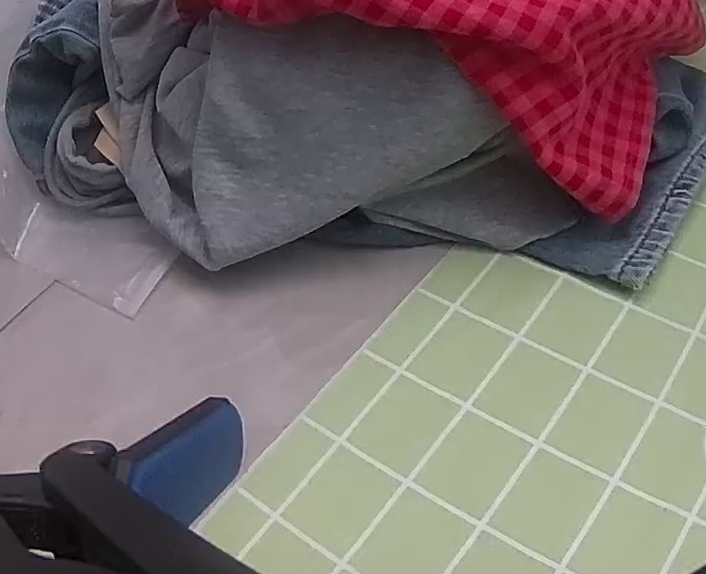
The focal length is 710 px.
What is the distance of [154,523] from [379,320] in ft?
0.893

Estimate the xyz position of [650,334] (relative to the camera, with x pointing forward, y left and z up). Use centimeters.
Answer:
(31.8, -14.2, -2.5)

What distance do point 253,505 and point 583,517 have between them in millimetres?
136

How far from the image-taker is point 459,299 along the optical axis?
35.1 cm

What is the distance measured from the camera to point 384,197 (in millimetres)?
367

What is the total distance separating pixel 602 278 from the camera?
13.63 inches

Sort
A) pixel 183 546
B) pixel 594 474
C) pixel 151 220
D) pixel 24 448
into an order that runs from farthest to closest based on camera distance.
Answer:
pixel 151 220 > pixel 24 448 > pixel 594 474 > pixel 183 546

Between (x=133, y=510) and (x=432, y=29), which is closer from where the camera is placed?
(x=133, y=510)

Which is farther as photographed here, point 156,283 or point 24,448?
point 156,283

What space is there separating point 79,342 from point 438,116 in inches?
8.80

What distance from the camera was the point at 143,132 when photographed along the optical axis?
38.1cm

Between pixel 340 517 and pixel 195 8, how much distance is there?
26.2 cm

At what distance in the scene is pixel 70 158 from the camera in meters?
0.399

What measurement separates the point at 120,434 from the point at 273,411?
0.077 meters

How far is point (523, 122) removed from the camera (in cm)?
31.4

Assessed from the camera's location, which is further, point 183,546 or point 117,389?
point 117,389

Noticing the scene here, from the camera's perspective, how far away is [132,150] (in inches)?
15.31

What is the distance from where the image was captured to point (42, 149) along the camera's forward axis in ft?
1.404

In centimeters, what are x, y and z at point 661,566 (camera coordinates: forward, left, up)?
(24.1, -11.5, -11.2)

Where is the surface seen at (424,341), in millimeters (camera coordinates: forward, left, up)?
(336, -34, -26)

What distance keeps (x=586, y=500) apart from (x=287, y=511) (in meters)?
0.123

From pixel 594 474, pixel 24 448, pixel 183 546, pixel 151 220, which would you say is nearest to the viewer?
pixel 183 546

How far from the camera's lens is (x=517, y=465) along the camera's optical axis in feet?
0.932
